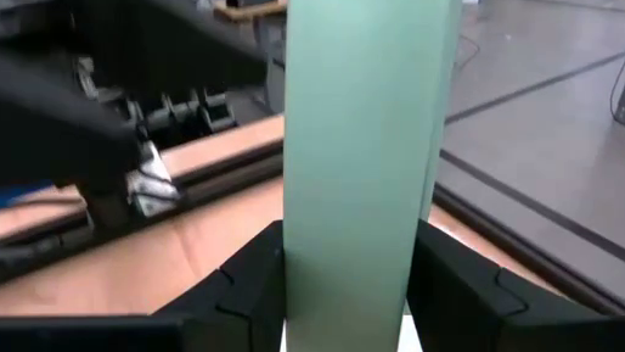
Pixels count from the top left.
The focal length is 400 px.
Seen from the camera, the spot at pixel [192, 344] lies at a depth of 3.9 cm.
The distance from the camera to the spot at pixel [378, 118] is 7.2 cm.
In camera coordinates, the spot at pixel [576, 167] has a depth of 203.5 cm.
